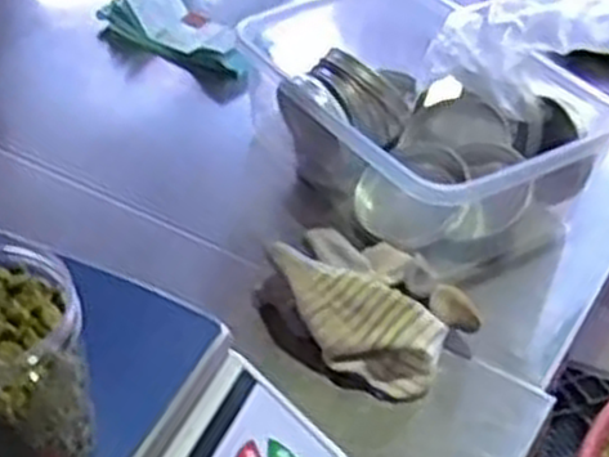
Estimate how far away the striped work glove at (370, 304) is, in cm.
68.5
